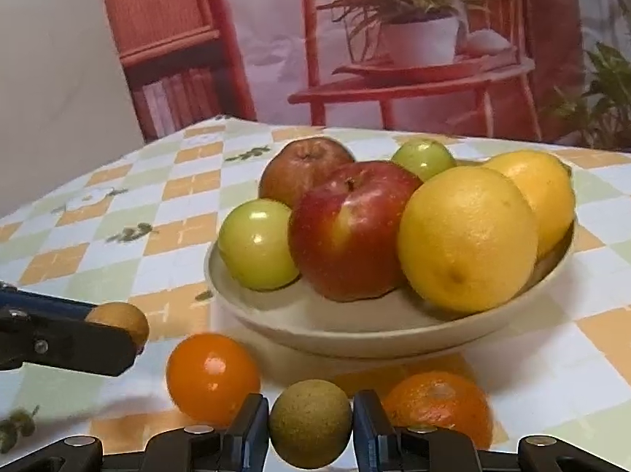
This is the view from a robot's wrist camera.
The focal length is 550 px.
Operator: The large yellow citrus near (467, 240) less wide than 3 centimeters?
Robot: nope
